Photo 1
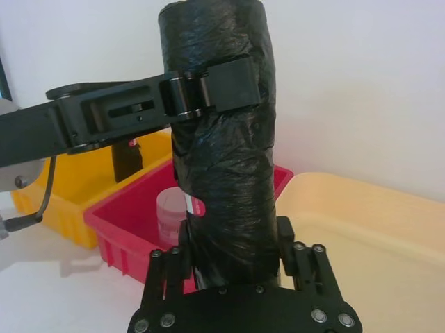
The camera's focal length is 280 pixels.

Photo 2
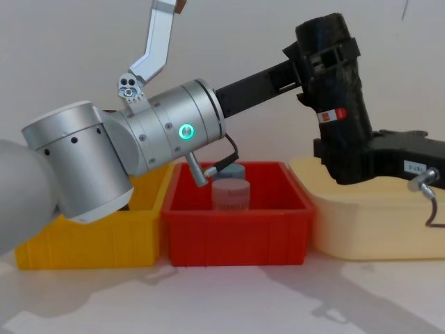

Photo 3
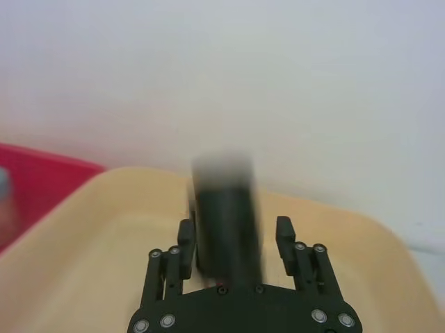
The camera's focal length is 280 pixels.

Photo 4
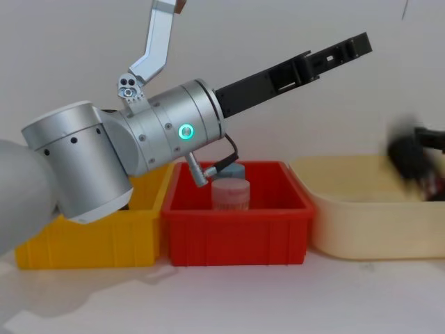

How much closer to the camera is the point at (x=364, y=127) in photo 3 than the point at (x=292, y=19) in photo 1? 5.8 cm
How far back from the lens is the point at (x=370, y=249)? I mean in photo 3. 33.1 cm
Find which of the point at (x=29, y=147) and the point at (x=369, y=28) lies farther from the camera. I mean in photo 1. the point at (x=369, y=28)
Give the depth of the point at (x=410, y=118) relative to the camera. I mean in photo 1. 37.8 cm
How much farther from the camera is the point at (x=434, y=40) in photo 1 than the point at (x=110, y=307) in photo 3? 6.5 cm
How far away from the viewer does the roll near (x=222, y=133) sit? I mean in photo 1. 11.8 cm
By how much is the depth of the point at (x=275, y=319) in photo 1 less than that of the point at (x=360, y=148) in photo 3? 25.1 cm
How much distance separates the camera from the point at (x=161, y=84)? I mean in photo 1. 11.3 cm
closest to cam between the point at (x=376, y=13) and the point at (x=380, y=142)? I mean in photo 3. the point at (x=376, y=13)
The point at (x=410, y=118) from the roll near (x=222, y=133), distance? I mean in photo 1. 37.2 cm
